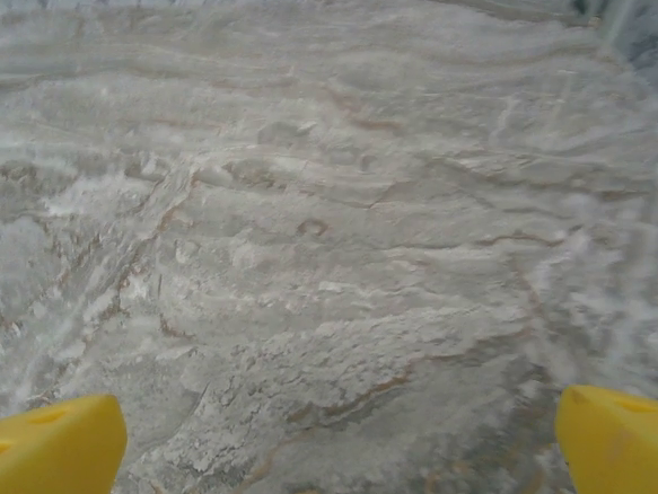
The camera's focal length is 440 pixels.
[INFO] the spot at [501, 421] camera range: 16.3 cm.
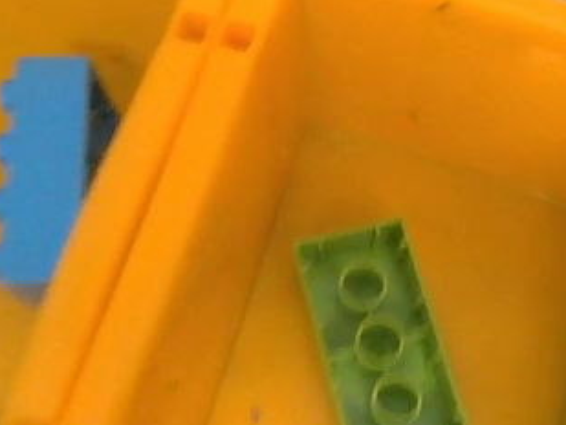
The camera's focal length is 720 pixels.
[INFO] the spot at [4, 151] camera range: 20.2 cm.
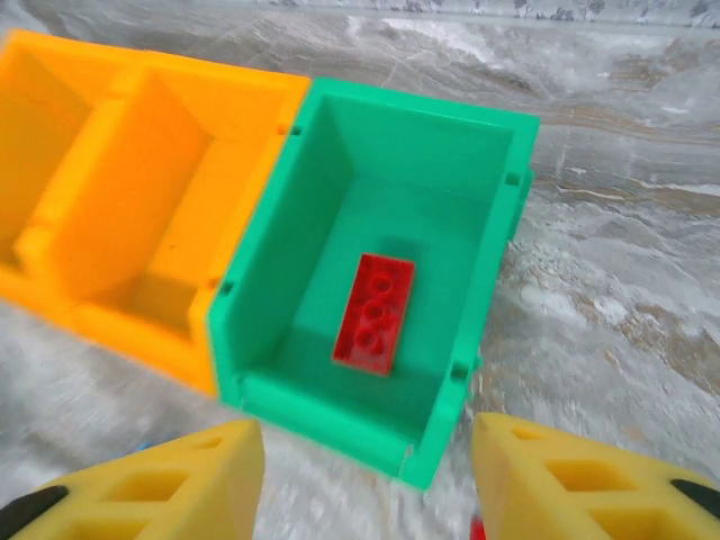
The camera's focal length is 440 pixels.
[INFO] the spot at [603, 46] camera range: 29.6 cm.
